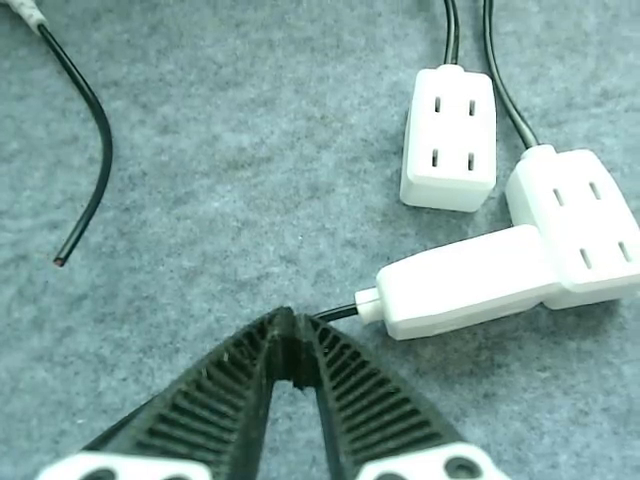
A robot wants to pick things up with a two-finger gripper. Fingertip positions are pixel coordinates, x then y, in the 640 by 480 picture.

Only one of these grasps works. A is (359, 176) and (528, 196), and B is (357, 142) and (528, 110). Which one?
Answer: B

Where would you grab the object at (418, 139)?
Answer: [[376, 136], [516, 147]]

